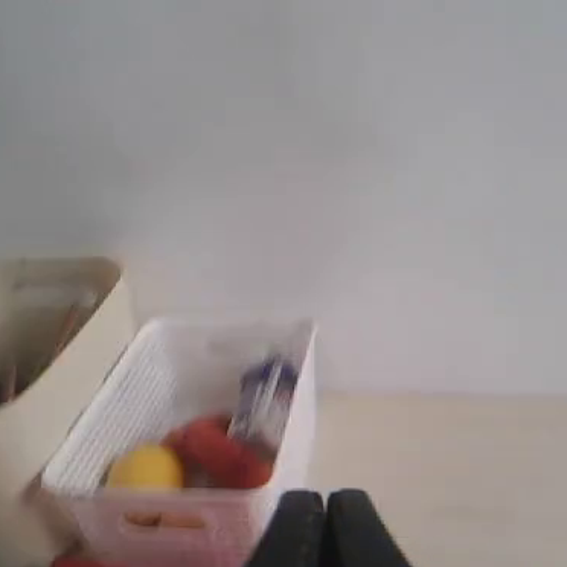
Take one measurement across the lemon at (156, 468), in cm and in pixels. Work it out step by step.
Physical span ~ 4.9 cm
Endpoints: (110, 468), (182, 468)
Span in pixels = 182 - 110 = 72 px
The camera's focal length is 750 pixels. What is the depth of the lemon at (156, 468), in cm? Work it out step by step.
Depth = focal length * physical span / span in pixels = 750 * 4.9 / 72 = 51.0 cm
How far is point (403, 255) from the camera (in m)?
0.581
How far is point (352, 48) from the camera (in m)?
0.506
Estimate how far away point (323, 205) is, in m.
0.569
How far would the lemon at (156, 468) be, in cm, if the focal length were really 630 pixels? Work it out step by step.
Depth = focal length * physical span / span in pixels = 630 * 4.9 / 72 = 42.9 cm
